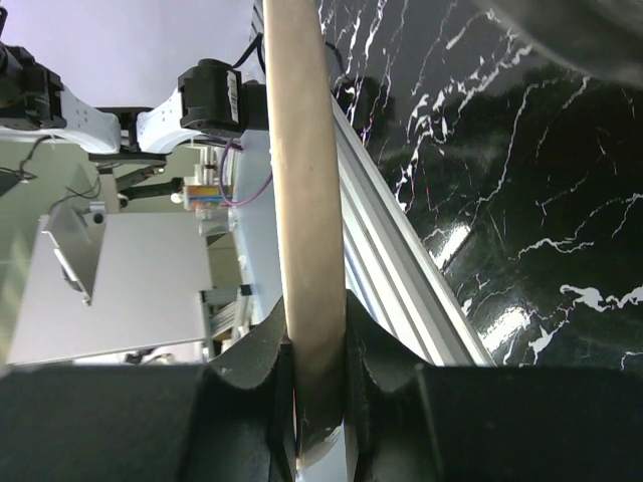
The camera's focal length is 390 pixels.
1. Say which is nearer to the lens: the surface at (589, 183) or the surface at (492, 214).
The surface at (589, 183), it seems.
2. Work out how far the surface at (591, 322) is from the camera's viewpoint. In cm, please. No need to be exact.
19 centimeters, roughly.
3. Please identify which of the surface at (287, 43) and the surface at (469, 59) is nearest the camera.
The surface at (287, 43) is nearer.
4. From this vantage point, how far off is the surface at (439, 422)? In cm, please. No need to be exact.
The surface at (439, 422) sits about 3 centimeters away.
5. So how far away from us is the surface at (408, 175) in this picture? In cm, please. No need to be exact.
32 centimeters, roughly.
